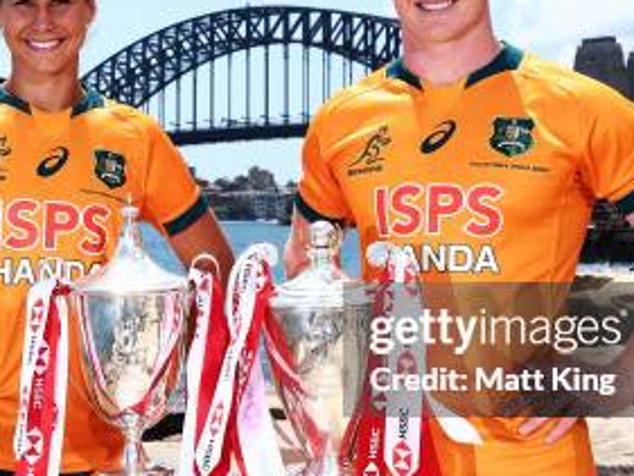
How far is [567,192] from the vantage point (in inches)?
97.1

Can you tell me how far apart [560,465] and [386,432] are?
0.36 m

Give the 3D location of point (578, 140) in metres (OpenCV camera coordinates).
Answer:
(0.45, -0.17, 2.43)

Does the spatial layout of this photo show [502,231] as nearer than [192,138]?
Yes

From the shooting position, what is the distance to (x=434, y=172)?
7.95ft

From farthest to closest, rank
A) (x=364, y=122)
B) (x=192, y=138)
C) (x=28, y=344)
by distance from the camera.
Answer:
(x=192, y=138) → (x=364, y=122) → (x=28, y=344)

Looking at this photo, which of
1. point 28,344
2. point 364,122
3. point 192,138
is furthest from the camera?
point 192,138

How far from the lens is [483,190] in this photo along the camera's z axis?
7.89 ft

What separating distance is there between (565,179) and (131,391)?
0.84 metres

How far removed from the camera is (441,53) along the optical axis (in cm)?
252

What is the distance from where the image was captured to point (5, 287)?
2.61 metres

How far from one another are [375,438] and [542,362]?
37cm

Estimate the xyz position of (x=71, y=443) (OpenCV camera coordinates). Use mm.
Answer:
(-458, 383, 2584)

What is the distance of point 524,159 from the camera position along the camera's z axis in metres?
2.42

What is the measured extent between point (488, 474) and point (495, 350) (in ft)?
0.72

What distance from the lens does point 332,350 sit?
2.06 meters

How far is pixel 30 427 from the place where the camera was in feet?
7.08

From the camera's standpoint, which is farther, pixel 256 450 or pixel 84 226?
pixel 84 226

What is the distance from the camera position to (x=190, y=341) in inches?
88.2

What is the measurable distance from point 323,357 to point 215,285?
231mm

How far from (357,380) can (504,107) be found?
635mm

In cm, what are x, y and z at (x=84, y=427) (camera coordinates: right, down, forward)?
(-44, 36, 260)

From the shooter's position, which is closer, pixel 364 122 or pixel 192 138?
pixel 364 122
